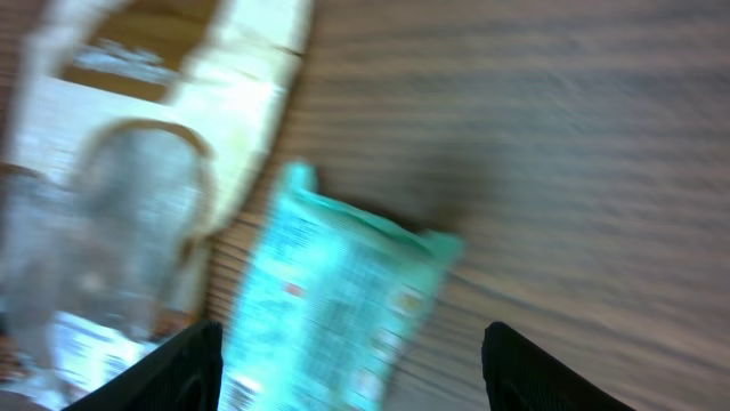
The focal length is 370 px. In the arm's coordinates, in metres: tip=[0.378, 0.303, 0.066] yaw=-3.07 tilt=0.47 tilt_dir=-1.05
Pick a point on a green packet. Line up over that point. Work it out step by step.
Green packet: pixel (346, 274)
Spot straight below the gripper: (388, 296)
Gap right in the image: about -0.017 m
Gap up in the image: about 0.007 m
Image right, in the arm's axes = (cos(yaw), sin(yaw)) = (cos(-3.07), sin(-3.07)) = (-0.997, -0.072)
Image up, in the arm's axes = (-sin(yaw), cos(yaw)) = (0.072, -0.997)
Move = gap right * image right + gap up * image up = -0.017 * (-0.997, -0.072) + 0.007 * (0.072, -0.997) = (0.017, -0.006) m
Target = tip + move = (0.378, 0.303) + (0.017, -0.006) = (0.395, 0.297) m
Length of the move = sqrt(0.017^2 + (-0.006)^2) = 0.018 m
Lined up already (within 0.02 m)? 0.018 < 0.02, so yes
